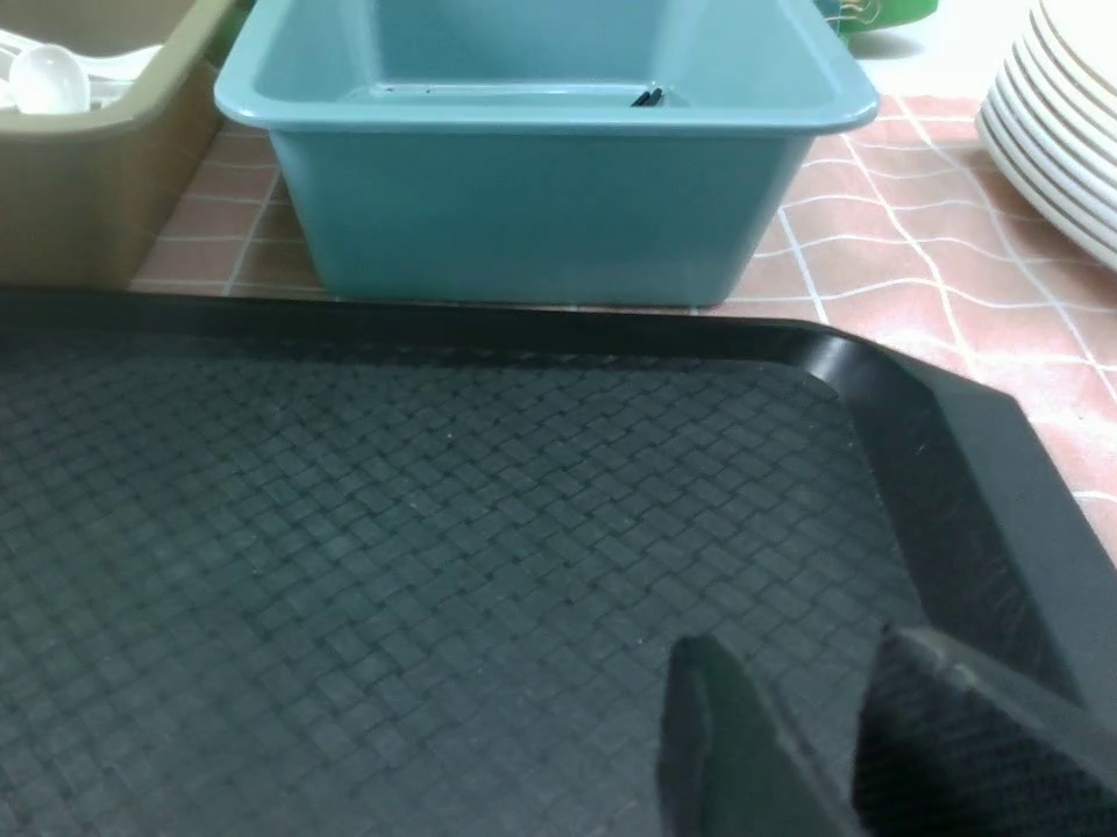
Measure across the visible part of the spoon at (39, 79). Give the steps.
Actual span: about 4.4 cm
Endpoints: (8, 79), (89, 79)
Apparent span = 89 - 8 = 81 px
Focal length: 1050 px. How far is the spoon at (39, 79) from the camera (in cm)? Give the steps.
Distance from the camera = focal length * actual span / apparent span = 1050 * 4.4 / 81 = 57.0 cm
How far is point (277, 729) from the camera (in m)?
0.28
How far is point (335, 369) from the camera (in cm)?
40.3
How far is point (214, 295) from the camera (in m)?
0.45
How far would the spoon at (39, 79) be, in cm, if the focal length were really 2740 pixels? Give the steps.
Distance from the camera = focal length * actual span / apparent span = 2740 * 4.4 / 81 = 148.8 cm
